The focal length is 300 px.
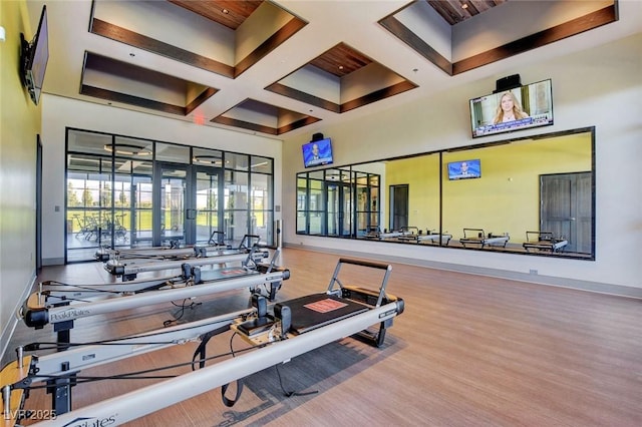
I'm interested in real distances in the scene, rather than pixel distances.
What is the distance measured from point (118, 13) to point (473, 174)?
9.22 metres

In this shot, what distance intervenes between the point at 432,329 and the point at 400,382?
3.70ft

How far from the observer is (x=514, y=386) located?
2.08 metres

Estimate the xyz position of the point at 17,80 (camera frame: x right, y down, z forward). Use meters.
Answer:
(-3.20, -1.40, 3.15)

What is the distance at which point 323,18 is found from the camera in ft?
13.4

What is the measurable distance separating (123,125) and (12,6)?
5021mm

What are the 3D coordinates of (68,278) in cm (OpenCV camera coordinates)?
(-446, 114, 527)

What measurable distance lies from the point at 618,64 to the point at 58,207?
427 inches

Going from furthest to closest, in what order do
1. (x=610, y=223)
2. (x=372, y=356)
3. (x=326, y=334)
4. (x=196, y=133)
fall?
1. (x=196, y=133)
2. (x=610, y=223)
3. (x=372, y=356)
4. (x=326, y=334)

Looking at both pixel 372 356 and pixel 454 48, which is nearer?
pixel 372 356

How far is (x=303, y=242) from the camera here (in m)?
9.98

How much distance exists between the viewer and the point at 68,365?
1710 millimetres

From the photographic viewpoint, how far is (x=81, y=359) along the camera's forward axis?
176 cm

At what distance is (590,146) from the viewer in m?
4.82

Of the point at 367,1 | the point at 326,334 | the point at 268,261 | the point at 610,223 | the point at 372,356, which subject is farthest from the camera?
the point at 268,261

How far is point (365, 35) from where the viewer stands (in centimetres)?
448

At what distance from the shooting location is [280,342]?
182cm

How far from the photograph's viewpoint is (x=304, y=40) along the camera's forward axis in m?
4.62

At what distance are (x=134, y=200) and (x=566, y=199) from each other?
11001 millimetres

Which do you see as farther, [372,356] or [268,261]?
[268,261]

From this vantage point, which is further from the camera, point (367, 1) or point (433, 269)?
point (433, 269)

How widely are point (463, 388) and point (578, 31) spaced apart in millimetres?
5214

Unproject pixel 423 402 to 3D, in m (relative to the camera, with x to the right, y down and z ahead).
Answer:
(0.66, 1.21, 1.91)
